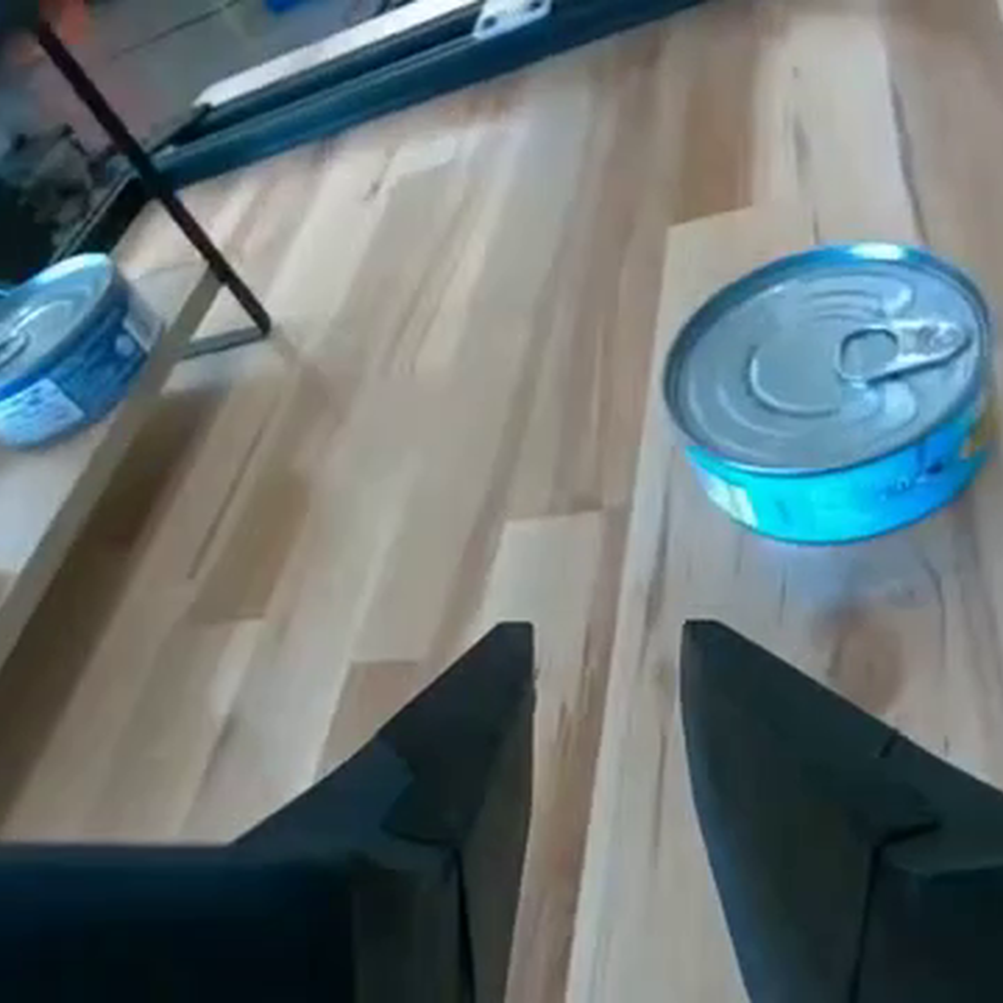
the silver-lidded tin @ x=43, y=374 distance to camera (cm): 34.3
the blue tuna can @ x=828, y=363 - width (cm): 7.6
